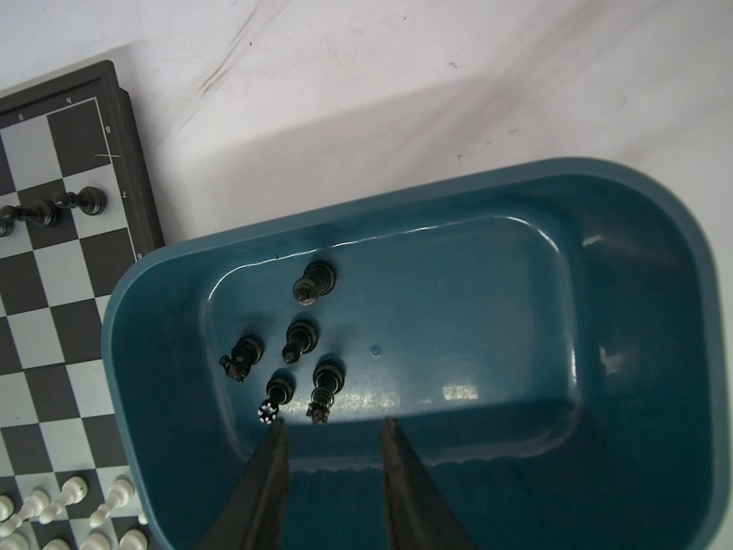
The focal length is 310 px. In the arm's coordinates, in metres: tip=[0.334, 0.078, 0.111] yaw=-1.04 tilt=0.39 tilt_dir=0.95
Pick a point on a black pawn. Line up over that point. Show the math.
Black pawn: at (90, 199)
Where the gripper would land: (353, 329)
Offset right in the picture: about -0.150 m
Offset up in the picture: about 0.073 m
Picture right, in the arm's axes = (cos(yaw), sin(yaw)) = (cos(-1.04), sin(-1.04)) = (0.506, -0.862)
Picture up, in the arm's axes = (-sin(yaw), cos(yaw)) = (0.862, 0.506)
Move = offset right * picture right + offset up * picture up = -0.150 * (0.506, -0.862) + 0.073 * (0.862, 0.506) = (-0.013, 0.166) m
Target = tip + move = (0.334, 0.078) + (-0.013, 0.166) = (0.321, 0.244) m
Distance to move = sqrt((-0.013)^2 + 0.166^2) = 0.167 m
Lined up before the move (within 0.02 m)? 0.167 >= 0.02, so no
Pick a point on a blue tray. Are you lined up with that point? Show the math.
Blue tray: at (518, 317)
Where the gripper would land: (353, 329)
Offset right in the picture: about 0.093 m
Offset up in the picture: about 0.010 m
Picture right, in the arm's axes = (cos(yaw), sin(yaw)) = (cos(-1.04), sin(-1.04)) = (0.506, -0.862)
Picture up, in the arm's axes = (-sin(yaw), cos(yaw)) = (0.862, 0.506)
Move = offset right * picture right + offset up * picture up = 0.093 * (0.506, -0.862) + 0.010 * (0.862, 0.506) = (0.056, -0.075) m
Target = tip + move = (0.334, 0.078) + (0.056, -0.075) = (0.390, 0.003) m
Distance to move = sqrt(0.056^2 + (-0.075)^2) = 0.094 m
Lined up (within 0.02 m)? 0.094 >= 0.02, so no
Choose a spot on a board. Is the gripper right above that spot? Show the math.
Board: at (11, 420)
Where the gripper would land: (353, 329)
Offset right in the picture: about -0.242 m
Offset up in the picture: about -0.070 m
Picture right, in the arm's axes = (cos(yaw), sin(yaw)) = (cos(-1.04), sin(-1.04)) = (0.506, -0.862)
Picture up, in the arm's axes = (-sin(yaw), cos(yaw)) = (0.862, 0.506)
Move = offset right * picture right + offset up * picture up = -0.242 * (0.506, -0.862) + (-0.070) * (0.862, 0.506) = (-0.183, 0.173) m
Target = tip + move = (0.334, 0.078) + (-0.183, 0.173) = (0.151, 0.251) m
Distance to move = sqrt((-0.183)^2 + 0.173^2) = 0.252 m
Lined up (within 0.02 m)? 0.252 >= 0.02, so no
